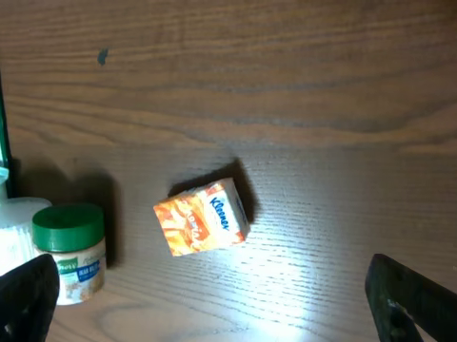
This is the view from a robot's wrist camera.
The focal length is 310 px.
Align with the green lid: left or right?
left
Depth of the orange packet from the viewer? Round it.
10 inches
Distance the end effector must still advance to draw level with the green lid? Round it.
6 inches
